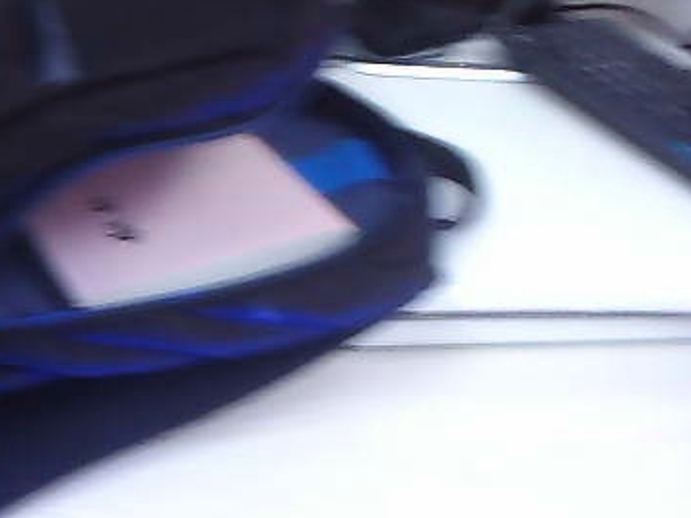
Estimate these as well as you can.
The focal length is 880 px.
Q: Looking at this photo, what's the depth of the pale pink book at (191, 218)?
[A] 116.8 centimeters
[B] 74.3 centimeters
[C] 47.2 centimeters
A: C
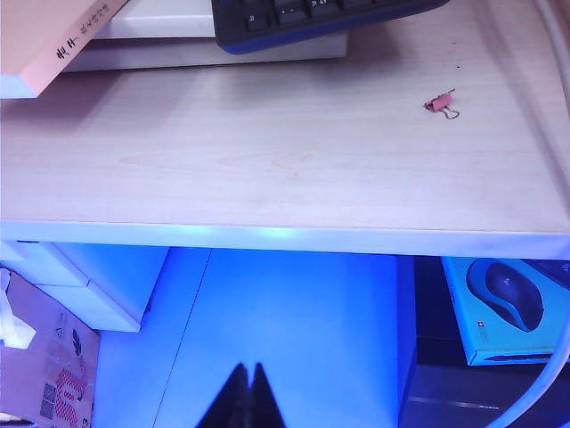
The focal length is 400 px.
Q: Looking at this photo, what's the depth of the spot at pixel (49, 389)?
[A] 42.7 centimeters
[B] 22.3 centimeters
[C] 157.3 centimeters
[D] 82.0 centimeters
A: D
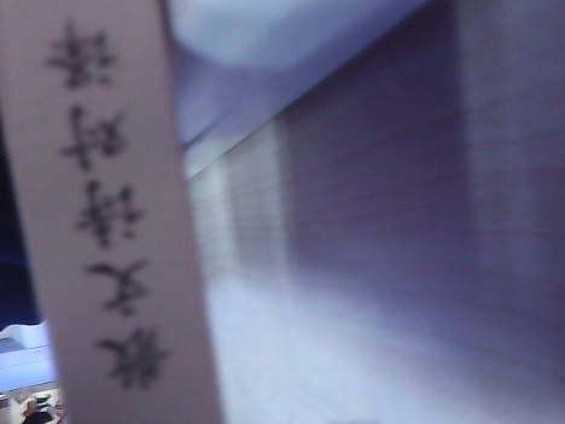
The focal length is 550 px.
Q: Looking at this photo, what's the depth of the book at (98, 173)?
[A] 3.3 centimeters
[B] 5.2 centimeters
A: B
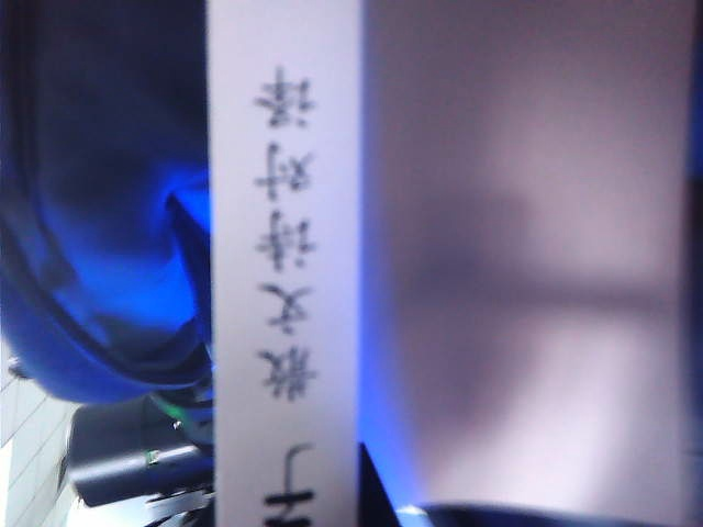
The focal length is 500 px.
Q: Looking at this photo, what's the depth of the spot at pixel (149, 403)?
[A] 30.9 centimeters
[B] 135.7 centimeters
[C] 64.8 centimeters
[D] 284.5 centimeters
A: A
